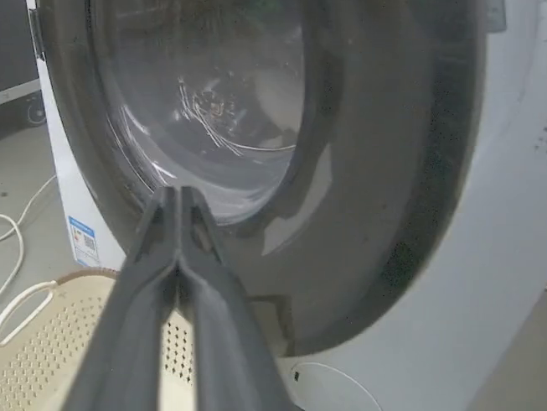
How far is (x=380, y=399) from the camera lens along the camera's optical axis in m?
0.515

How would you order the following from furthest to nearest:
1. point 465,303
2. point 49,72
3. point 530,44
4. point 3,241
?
point 3,241 → point 49,72 → point 465,303 → point 530,44

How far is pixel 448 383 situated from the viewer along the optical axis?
1.511 ft

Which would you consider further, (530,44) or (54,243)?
(54,243)

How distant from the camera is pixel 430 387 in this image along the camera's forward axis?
0.474 meters

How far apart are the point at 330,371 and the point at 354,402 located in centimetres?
4.8

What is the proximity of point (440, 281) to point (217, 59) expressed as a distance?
1.029 feet

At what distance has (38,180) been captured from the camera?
1.024 m

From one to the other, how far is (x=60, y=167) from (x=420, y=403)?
0.602 m

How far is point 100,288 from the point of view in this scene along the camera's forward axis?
0.596 metres

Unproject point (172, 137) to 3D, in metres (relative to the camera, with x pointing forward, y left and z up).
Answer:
(0.508, 0.124, 0.087)

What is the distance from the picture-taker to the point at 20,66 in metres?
1.135

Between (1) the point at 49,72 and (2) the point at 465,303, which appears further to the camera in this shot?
(1) the point at 49,72

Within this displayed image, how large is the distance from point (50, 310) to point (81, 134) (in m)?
0.267

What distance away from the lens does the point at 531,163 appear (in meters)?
0.342

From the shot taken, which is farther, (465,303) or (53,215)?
(53,215)

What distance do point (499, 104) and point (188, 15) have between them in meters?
0.307

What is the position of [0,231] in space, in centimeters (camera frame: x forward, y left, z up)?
(83.9, 61.9, -6.0)

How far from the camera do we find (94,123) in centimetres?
50.7

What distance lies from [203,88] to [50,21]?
213 millimetres

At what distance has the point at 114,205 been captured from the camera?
1.736ft

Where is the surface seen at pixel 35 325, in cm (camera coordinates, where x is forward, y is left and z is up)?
(53.2, 33.5, -17.4)

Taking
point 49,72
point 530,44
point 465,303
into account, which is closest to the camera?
point 530,44
